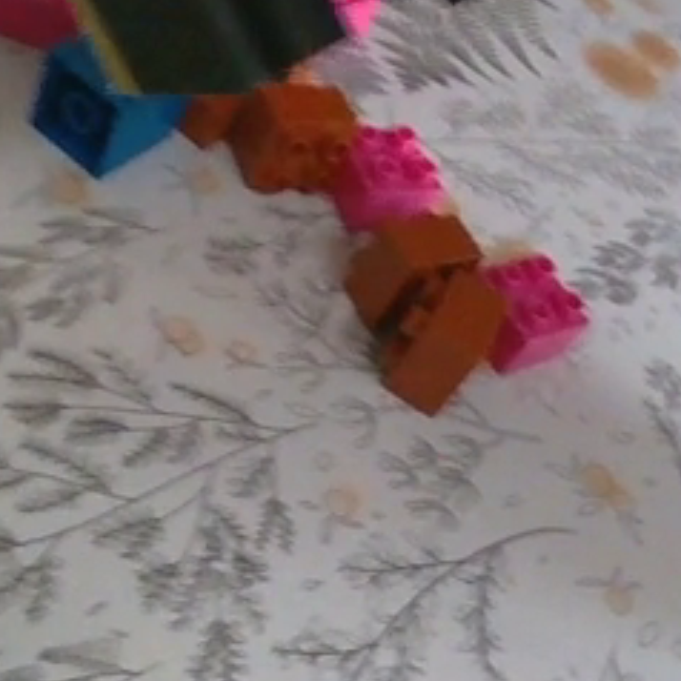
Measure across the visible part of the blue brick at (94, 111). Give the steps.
Actual size ≈ 4.2 cm
Edge pixels: (40, 79), (154, 146)
Size in pixels = √((154 - 40)² + (146 - 79)²) = 132 px
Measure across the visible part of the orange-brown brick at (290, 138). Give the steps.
Actual size ≈ 4.0 cm
Edge pixels: (233, 138), (350, 138)
Size in pixels = 350 - 233 = 117 px
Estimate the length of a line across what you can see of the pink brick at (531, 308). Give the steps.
Actual size ≈ 3.4 cm
Edge pixels: (520, 262), (545, 362)
Size in pixels = √((545 - 520)² + (362 - 262)²) = 103 px
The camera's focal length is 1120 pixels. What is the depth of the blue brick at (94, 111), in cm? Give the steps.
Distance = focal length · actual size / size in pixels = 1120 · 4.2 / 132 = 35.6 cm
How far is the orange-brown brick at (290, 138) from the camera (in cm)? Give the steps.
Distance = focal length · actual size / size in pixels = 1120 · 4.0 / 117 = 38.3 cm
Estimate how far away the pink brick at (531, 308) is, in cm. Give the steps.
Distance = focal length · actual size / size in pixels = 1120 · 3.4 / 103 = 37.0 cm
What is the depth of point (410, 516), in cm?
31.8
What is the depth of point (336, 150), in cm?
37.8
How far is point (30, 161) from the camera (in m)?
0.351
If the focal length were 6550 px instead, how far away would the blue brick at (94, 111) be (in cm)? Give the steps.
Distance = focal length · actual size / size in pixels = 6550 · 4.2 / 132 = 208.4 cm
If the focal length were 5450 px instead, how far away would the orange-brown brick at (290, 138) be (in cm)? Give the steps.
Distance = focal length · actual size / size in pixels = 5450 · 4.0 / 117 = 186.3 cm
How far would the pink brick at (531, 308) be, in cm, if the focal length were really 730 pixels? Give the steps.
Distance = focal length · actual size / size in pixels = 730 · 3.4 / 103 = 24.1 cm
